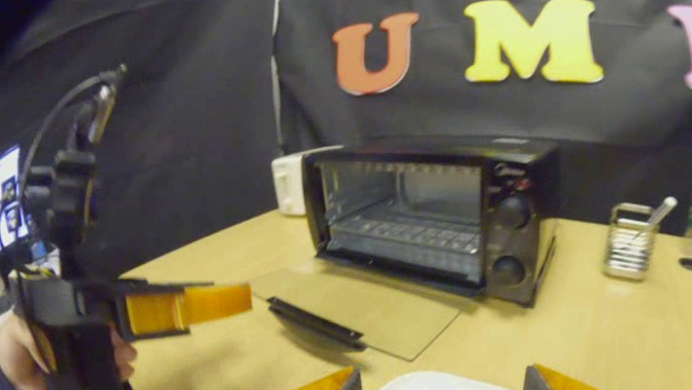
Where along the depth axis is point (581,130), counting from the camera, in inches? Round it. 25 in
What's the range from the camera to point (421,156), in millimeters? 385 mm
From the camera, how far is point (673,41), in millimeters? 398 mm
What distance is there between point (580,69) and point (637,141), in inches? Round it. 9 in
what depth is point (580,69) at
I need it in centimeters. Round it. 59 cm
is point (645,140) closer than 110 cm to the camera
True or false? true
